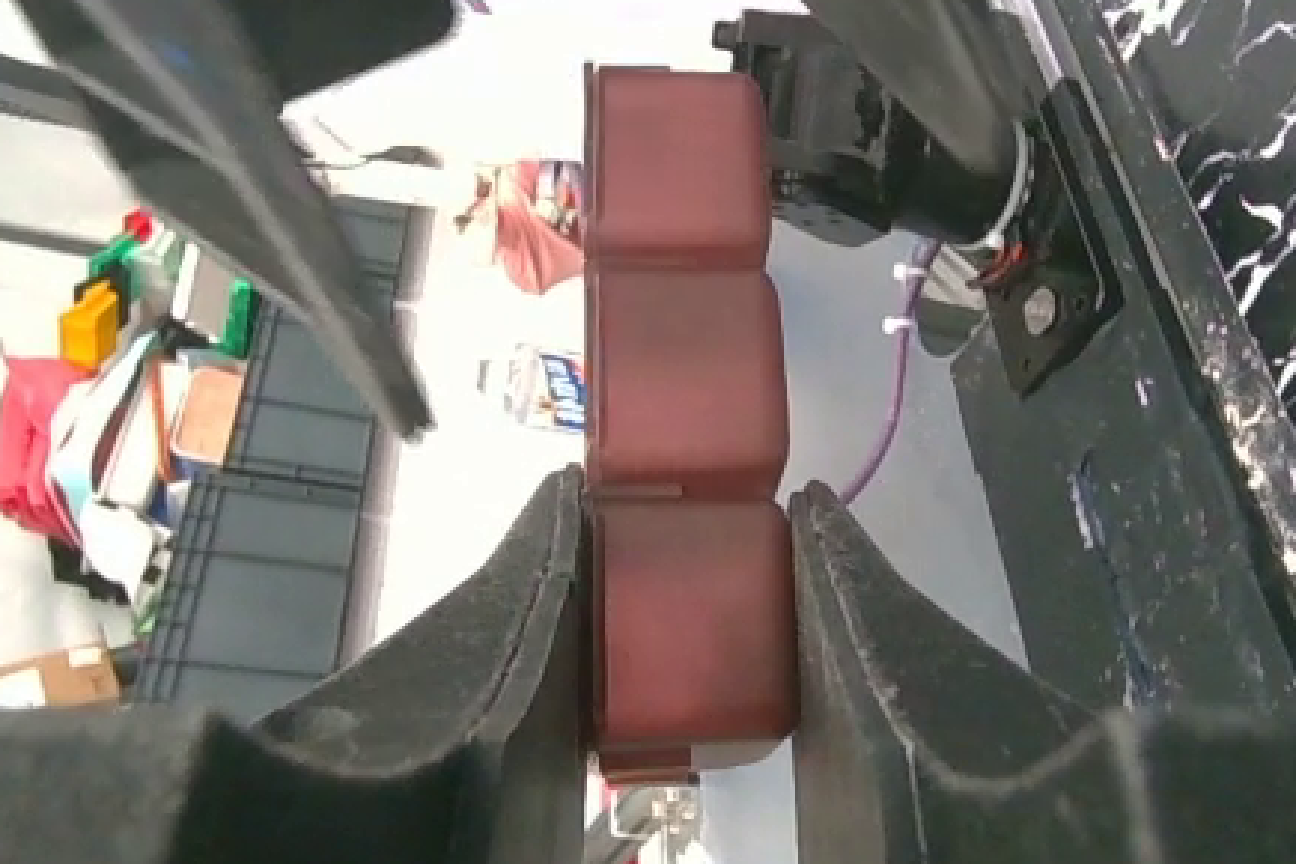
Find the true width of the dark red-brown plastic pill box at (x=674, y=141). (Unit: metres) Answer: ~0.022 m
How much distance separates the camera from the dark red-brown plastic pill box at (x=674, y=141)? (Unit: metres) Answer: ~0.144 m
